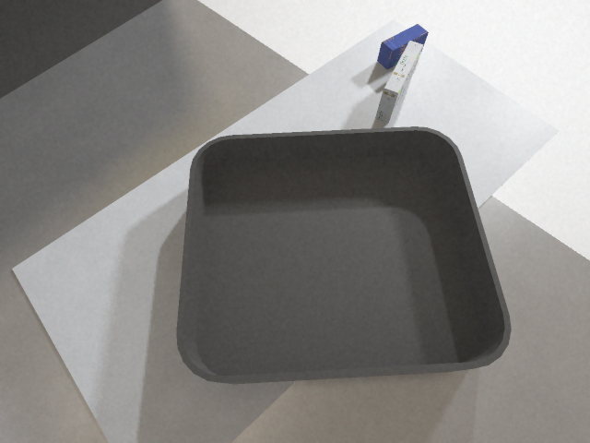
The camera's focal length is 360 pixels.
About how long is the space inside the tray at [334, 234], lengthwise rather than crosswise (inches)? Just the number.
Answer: 10.0
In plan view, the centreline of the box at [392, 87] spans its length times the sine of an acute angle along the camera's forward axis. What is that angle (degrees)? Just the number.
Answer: 63
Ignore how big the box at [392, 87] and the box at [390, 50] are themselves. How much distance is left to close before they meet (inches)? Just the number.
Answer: 0.5
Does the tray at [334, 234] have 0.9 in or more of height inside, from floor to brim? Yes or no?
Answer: yes
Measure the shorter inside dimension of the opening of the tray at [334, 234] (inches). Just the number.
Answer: 8.6
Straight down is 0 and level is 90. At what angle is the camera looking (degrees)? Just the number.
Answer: 25
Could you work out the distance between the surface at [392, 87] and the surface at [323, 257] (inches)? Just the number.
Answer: 7.8
